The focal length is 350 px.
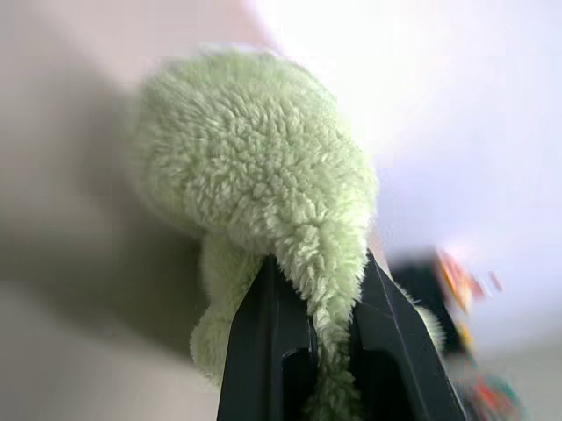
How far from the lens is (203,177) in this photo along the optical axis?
79 millimetres

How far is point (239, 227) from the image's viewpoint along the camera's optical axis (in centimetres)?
7.5

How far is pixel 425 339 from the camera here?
0.061m

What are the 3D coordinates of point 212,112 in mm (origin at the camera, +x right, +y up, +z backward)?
(-16, 24, -83)

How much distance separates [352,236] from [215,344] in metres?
0.050

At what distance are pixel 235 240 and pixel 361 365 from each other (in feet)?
0.119

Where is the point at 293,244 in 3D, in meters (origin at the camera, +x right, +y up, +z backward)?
(0.002, -0.006, -0.067)

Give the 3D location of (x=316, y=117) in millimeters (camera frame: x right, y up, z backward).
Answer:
(9, 24, -88)

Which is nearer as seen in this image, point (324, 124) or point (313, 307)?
point (313, 307)

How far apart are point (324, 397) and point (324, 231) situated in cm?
3.0

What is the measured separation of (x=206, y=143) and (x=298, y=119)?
2.3 cm

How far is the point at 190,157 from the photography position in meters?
0.080

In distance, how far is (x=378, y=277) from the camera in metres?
0.069

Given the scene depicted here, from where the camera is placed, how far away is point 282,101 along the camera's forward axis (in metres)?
0.088

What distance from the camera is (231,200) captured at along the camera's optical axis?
7.6 cm

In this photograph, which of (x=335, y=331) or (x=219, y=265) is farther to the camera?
(x=219, y=265)

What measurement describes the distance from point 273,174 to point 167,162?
0.026 meters

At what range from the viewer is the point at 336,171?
78mm

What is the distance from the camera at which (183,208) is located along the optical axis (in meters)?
0.082

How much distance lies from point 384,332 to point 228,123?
5.6 centimetres
